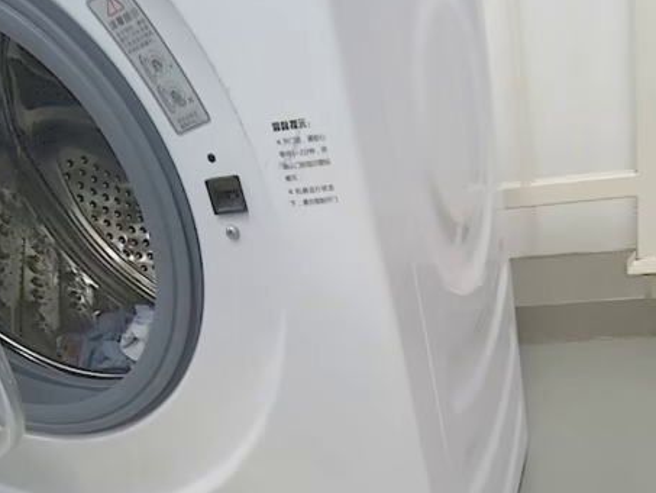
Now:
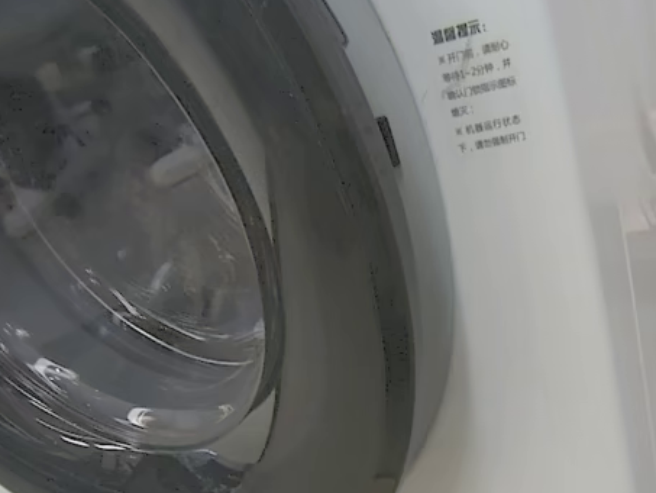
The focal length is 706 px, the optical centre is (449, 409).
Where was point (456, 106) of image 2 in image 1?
[289, 174]
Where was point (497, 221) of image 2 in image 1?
[318, 258]
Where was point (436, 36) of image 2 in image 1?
[275, 126]
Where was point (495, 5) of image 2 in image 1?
[315, 108]
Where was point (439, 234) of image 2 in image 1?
[275, 265]
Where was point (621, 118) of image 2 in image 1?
[414, 192]
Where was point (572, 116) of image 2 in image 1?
[370, 189]
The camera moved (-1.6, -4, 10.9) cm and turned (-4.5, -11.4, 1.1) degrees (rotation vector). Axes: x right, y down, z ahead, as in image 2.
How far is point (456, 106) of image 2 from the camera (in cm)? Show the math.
In image 1: (289, 174)
Lens distortion: small
Without the rotation = (289, 174) rotated by (4.5, 11.4, -1.1) degrees = (425, 119)
Disparity in x = 425 - 456 = -31 px
Pixels from centre = 425 - 449 = -24 px
Depth = (focal length * move right - pixels from centre * move ahead) / disparity = (706 * (-1.6) - (-24) * 10.9) / (-31) = (-1129.6 - (-261.6)) / (-31) = -868 / (-31) = 28.0 cm
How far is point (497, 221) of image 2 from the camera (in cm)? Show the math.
In image 1: (318, 258)
Lens distortion: small
Without the rotation = (318, 258) rotated by (4.5, 11.4, -1.1) degrees = (455, 203)
Disparity in x = 455 - 497 = -42 px
Pixels from centre = 455 - 449 = 6 px
Depth = (focal length * move right - pixels from centre * move ahead) / disparity = (706 * (-1.6) - 6 * 10.9) / (-42) = (-1129.6 - 65.4) / (-42) = -1195 / (-42) = 28.5 cm
